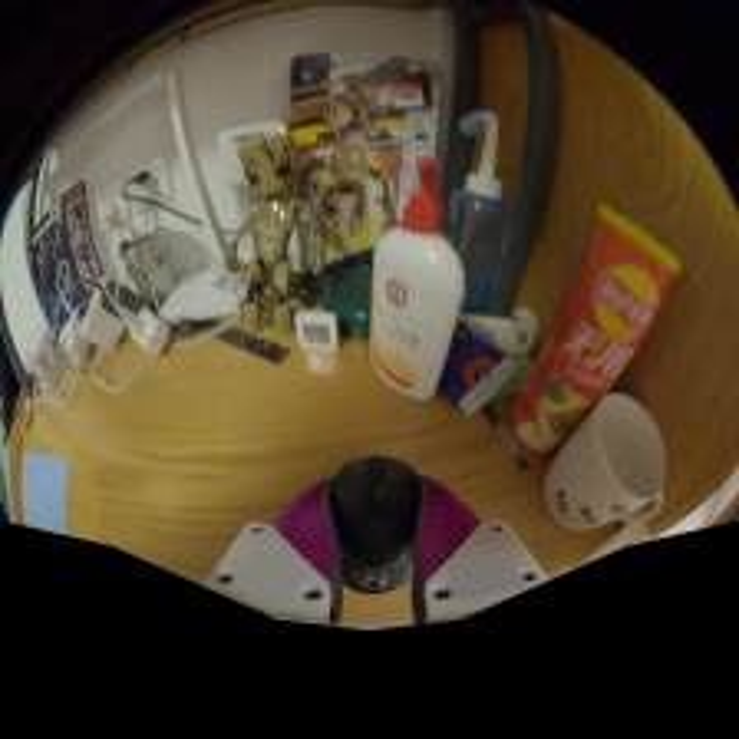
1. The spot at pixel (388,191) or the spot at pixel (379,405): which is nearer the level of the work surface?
The spot at pixel (379,405) is lower.
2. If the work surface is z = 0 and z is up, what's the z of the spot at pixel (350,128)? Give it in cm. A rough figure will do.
It's 23 centimeters up.
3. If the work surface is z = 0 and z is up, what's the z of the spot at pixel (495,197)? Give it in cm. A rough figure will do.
Its height is 16 centimeters.
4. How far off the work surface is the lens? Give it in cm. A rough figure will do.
The camera is at 22 centimeters.
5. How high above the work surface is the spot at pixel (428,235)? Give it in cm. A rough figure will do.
It's 15 centimeters up.
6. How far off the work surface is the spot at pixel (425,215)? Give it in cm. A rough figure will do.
It's 17 centimeters up.
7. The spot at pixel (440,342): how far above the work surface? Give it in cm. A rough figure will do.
Its height is 8 centimeters.
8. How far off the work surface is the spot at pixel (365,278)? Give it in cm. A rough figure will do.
Its height is 3 centimeters.
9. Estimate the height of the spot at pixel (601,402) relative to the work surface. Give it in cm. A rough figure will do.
Its height is 9 centimeters.
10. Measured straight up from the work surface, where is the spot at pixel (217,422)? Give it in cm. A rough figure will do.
Its height is 0 centimeters.
